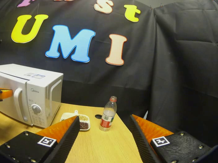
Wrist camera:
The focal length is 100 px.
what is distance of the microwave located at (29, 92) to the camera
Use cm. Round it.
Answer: 27
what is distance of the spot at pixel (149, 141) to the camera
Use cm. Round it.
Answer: 8
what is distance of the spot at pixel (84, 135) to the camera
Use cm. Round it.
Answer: 37
